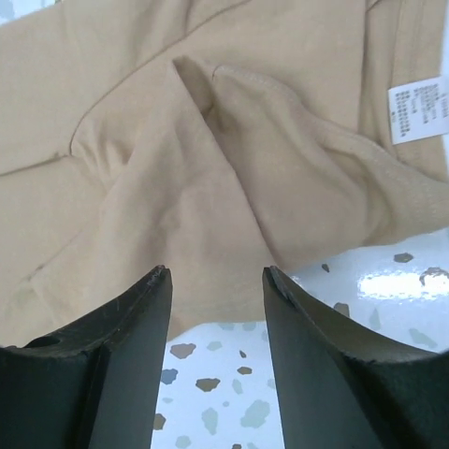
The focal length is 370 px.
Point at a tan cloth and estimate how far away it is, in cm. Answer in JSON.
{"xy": [100, 140], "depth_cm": 25.5}
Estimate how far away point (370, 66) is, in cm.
20.9
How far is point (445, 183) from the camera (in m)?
0.205
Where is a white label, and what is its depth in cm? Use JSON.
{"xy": [420, 105], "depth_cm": 20.5}
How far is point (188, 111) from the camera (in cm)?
20.2
